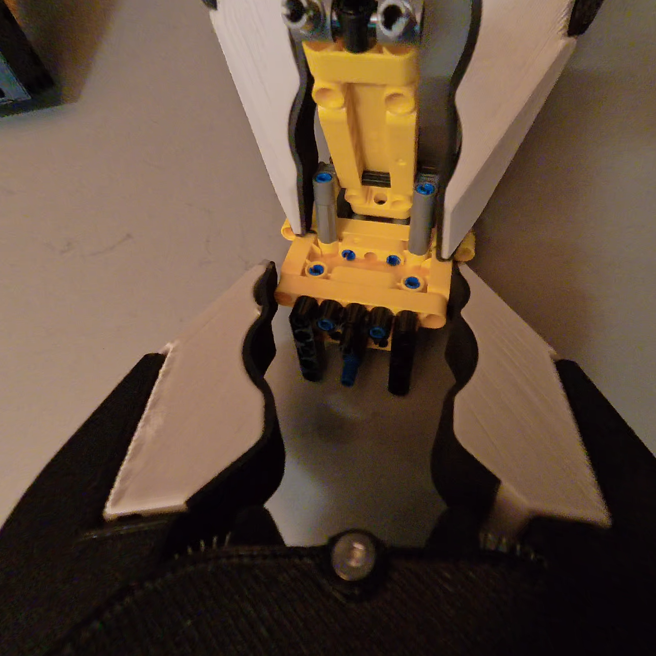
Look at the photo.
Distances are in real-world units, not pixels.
From pixel 557,42 to pixel 615,277 it is 10 centimeters.
From pixel 462,150 to pixel 463,371 it is 6 centimeters.
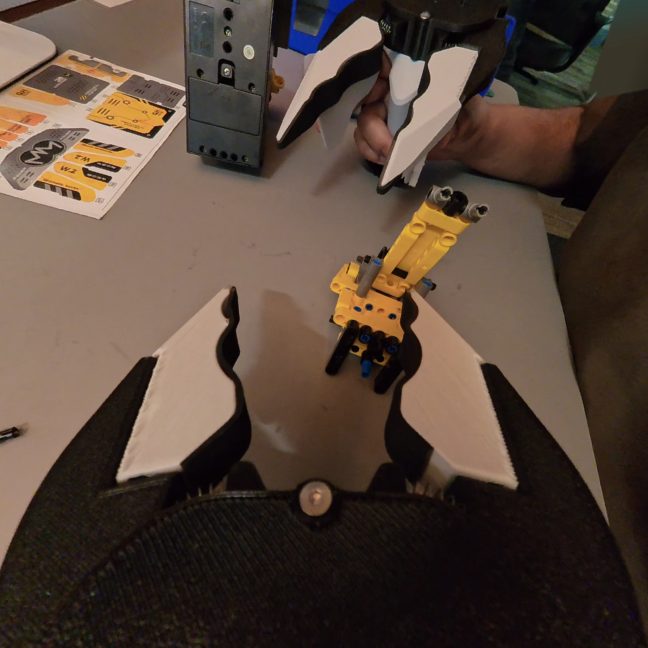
From pixel 463,337 to pixel 419,6 it is 22 centimeters.
From pixel 46,196 to pixel 597,376 it is 41 centimeters.
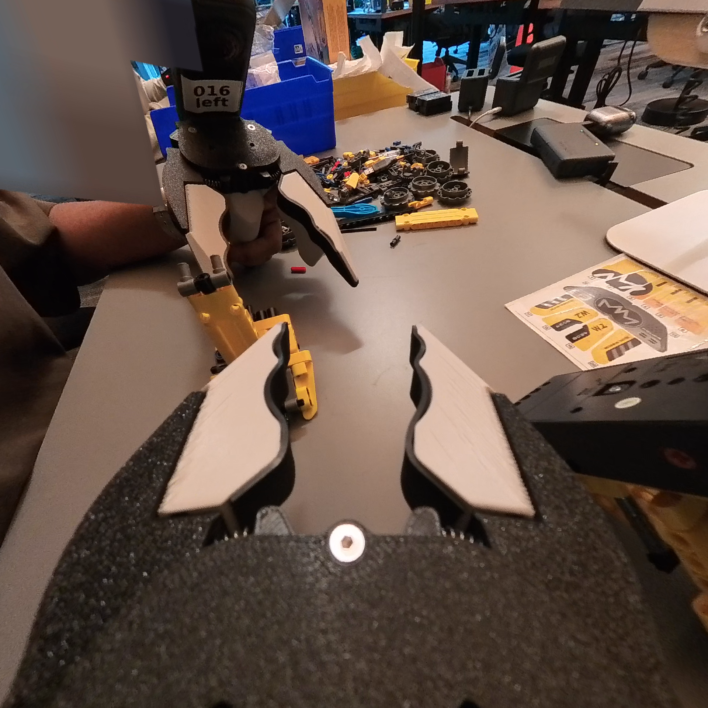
From pixel 536,287 to pixel 467,424 it is 23 centimeters.
From pixel 548,99 to pixel 197,186 it is 268 centimeters.
